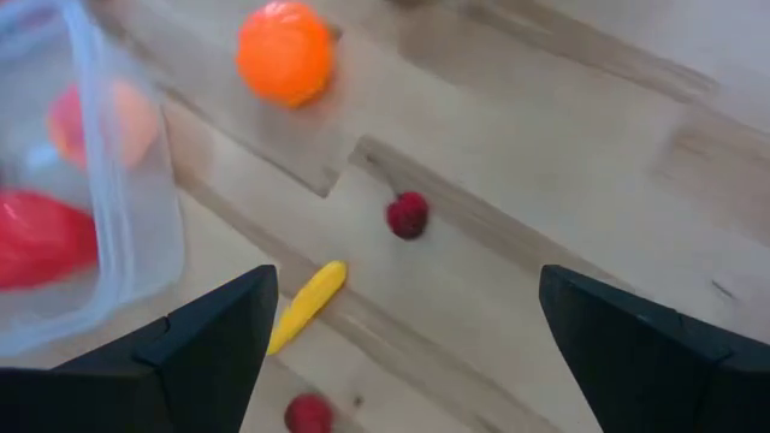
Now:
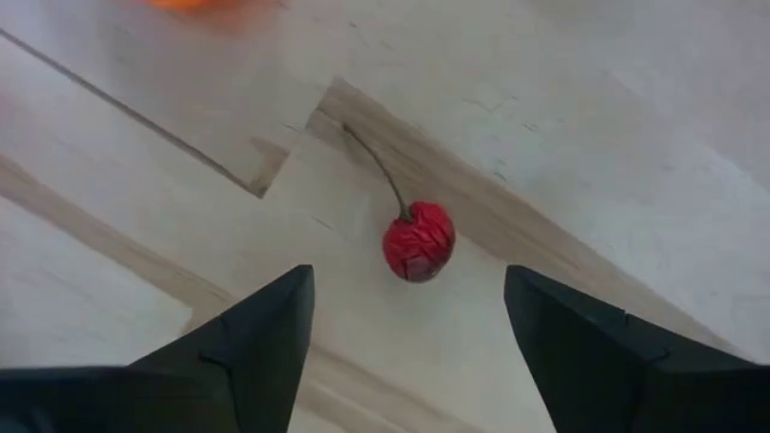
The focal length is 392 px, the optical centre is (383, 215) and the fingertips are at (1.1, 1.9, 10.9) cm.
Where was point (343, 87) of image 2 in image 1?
[368, 137]
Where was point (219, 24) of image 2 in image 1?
[309, 112]
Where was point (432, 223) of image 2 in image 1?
[410, 201]
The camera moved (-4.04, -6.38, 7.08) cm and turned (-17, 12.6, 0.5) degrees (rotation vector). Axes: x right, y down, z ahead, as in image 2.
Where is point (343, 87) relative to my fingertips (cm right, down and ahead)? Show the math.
In image 1: (368, 137)
Lens distortion: small
With the camera's turn undone = (368, 137) rotated by (17, -12.6, -0.5) degrees = (270, -1)
Parallax in y = -1 - 87 = -88 px
Pixels from centre = -1 - 215 = -216 px
Depth = (focal length * move down - pixels from centre * move ahead) / parallax = (392 * (-6.38) - (-216) * 7.08) / (-88) = (-2500.96 - (-1529.28)) / (-88) = -971.68 / (-88) = 11.0 cm
Right of the camera = (x - centre x) * depth / focal length = (343 - 383) * 11.0 / 392 = -1.1 cm
Down from the camera = (y - centre y) * depth / focal length = (87 - 215) * 11.0 / 392 = -3.6 cm
From the fingertips = (right, down, depth) - fingertips = (-1.1, -3.6, 11.0) - (1.1, 1.9, 10.9) = (-2.2, -5.5, 0.1) cm
Between the fingers? no
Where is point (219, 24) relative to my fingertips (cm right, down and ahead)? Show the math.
In image 1: (309, 112)
Lens distortion: small
With the camera's turn undone = (309, 112) rotated by (17, -12.6, -0.5) degrees = (194, -41)
Parallax in y = -41 - 24 = -65 px
Pixels from centre = -41 - 215 = -256 px
Depth = (focal length * move down - pixels from centre * move ahead) / parallax = (392 * (-6.38) - (-256) * 7.08) / (-65) = (-2500.96 - (-1812.48)) / (-65) = -688.48 / (-65) = 10.6 cm
Right of the camera = (x - centre x) * depth / focal length = (219 - 383) * 10.6 / 392 = -4.4 cm
Down from the camera = (y - centre y) * depth / focal length = (24 - 215) * 10.6 / 392 = -5.2 cm
From the fingertips = (right, down, depth) - fingertips = (-4.4, -5.2, 10.6) - (1.1, 1.9, 10.9) = (-5.5, -7.1, -0.3) cm
Between the fingers? no
